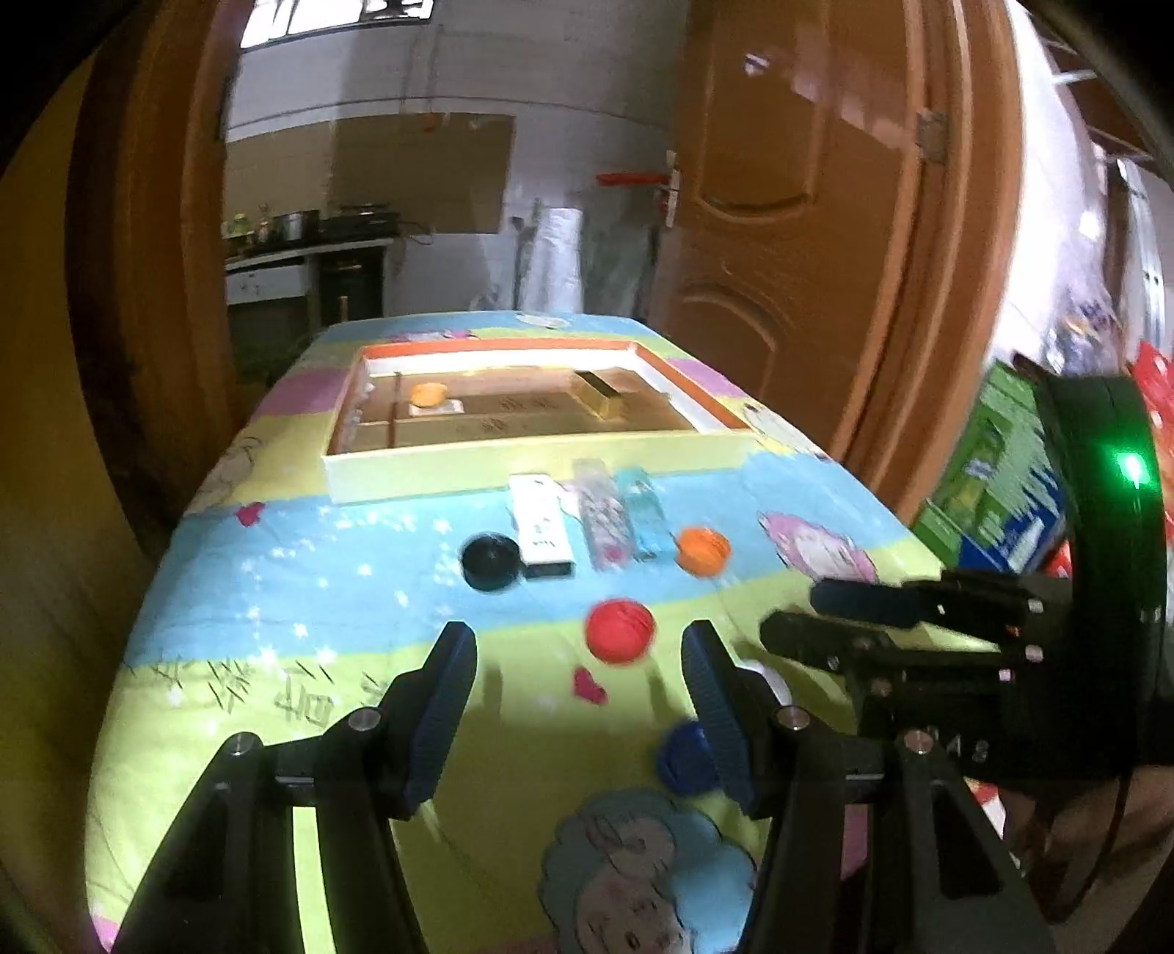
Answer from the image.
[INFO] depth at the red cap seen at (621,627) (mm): 188
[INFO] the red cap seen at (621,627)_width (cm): 3
